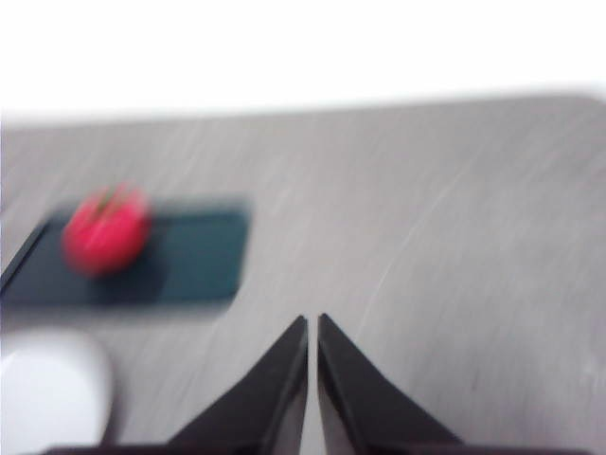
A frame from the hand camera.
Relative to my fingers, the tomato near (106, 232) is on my left.
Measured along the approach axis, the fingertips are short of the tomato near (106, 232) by 0.26 m.
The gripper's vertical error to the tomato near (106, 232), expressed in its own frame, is 0.07 m down.
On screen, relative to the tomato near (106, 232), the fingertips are lower.
